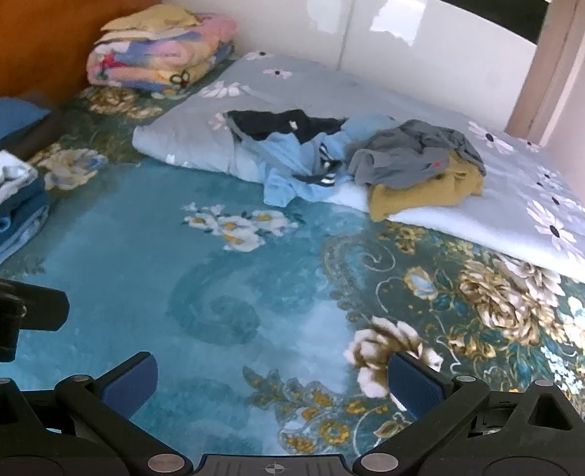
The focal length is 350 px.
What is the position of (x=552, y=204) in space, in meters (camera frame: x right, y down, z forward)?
(0.867, -0.135, 0.975)

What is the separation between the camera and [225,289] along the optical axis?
0.58m

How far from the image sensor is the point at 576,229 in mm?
882

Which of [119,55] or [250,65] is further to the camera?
[250,65]

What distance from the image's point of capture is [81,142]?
2.847 feet

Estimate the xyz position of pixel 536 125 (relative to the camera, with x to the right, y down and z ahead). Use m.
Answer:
(2.484, -1.207, 2.945)

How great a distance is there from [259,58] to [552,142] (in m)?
2.88

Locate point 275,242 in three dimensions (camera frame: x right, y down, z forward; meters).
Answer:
(-0.032, 0.008, 0.684)

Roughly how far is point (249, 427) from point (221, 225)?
1.311ft

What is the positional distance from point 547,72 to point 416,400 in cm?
397.6

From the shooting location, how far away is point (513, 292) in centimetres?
69.2

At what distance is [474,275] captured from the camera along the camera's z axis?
2.309 ft

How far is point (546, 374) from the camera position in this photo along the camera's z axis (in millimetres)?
529

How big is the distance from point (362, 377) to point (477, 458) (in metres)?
0.47

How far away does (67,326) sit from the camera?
459mm

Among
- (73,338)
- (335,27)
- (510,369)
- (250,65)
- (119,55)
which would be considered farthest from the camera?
(335,27)

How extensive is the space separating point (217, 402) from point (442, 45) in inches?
76.52

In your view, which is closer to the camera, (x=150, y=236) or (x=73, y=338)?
(x=73, y=338)

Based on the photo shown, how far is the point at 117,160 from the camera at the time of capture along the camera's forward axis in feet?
2.69

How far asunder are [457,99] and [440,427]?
2109mm

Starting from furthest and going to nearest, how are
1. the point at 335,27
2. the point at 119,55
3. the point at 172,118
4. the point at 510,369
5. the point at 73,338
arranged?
1. the point at 335,27
2. the point at 119,55
3. the point at 172,118
4. the point at 510,369
5. the point at 73,338

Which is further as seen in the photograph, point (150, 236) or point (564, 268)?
point (564, 268)

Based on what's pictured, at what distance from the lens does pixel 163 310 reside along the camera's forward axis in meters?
0.52
